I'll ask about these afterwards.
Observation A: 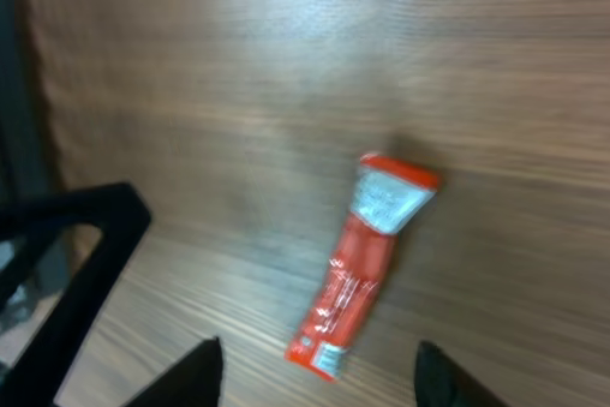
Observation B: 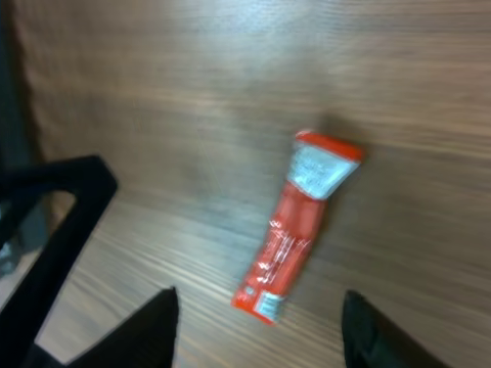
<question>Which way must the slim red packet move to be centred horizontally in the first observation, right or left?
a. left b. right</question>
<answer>a</answer>
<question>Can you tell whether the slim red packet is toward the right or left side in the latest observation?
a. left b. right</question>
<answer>b</answer>
